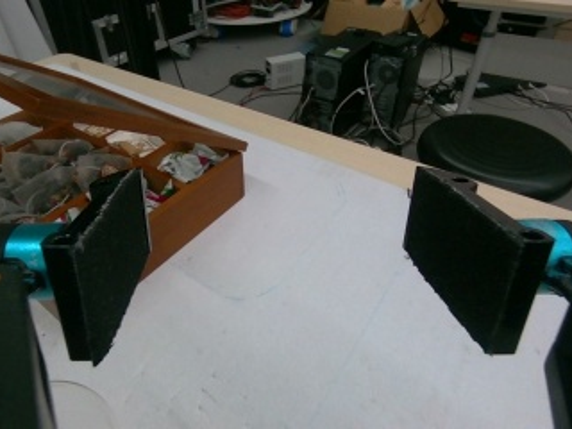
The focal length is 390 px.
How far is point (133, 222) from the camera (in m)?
0.099
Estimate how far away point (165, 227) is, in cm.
30.7
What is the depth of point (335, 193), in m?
0.384
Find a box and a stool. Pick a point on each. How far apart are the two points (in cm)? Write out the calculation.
Box: at (385, 18), depth ≈ 218.0 cm
Stool: at (490, 147), depth ≈ 83.6 cm
Gap across the image ≈ 99.0 cm
Depth gap = 218.0 − 83.6 = 134.4 cm
Total distance = √(gap across the image² + depth gap²) = √(99.0² + 134.4²) = 166.9 cm
